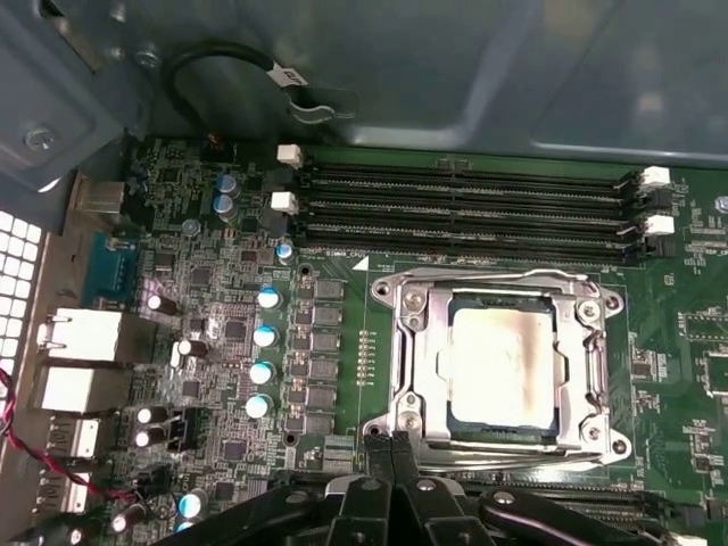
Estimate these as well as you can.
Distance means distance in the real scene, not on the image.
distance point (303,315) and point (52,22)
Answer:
118 millimetres
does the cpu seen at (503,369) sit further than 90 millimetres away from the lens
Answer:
yes
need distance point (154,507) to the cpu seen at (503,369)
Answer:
140 millimetres
